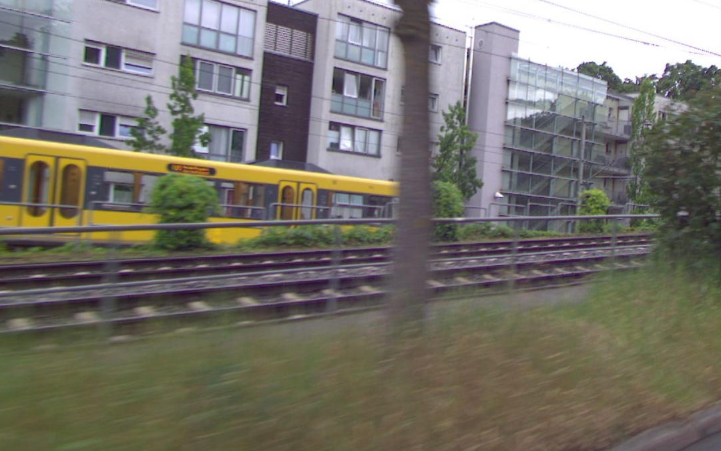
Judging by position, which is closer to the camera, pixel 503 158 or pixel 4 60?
pixel 4 60

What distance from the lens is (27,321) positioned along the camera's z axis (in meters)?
7.63

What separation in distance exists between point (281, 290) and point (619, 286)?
5213 mm

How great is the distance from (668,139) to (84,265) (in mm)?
9385

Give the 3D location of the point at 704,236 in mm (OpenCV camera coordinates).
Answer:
(3559, 117, 6508)

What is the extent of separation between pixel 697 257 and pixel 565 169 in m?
44.0

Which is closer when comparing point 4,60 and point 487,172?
point 4,60

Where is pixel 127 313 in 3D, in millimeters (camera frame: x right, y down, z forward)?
(-2729, 994, 8303)

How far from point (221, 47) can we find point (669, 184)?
26.9 m

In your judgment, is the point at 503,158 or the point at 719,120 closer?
the point at 719,120

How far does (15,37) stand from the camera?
28909 millimetres

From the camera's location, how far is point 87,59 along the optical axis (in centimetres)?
2926

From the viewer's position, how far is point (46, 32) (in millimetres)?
26842

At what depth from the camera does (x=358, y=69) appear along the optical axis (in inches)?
1366

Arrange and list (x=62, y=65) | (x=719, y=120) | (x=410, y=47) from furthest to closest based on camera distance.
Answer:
(x=62, y=65)
(x=719, y=120)
(x=410, y=47)

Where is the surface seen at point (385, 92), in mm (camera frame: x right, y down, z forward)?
(1420, -6932, 35803)

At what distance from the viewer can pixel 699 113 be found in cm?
625

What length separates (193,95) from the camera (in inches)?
1188

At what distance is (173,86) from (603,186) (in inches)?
662

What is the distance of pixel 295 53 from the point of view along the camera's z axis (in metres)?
36.4

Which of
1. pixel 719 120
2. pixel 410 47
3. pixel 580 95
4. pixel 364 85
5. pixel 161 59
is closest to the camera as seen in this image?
pixel 410 47

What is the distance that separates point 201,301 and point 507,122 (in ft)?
111

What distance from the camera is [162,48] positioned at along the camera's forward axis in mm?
29304
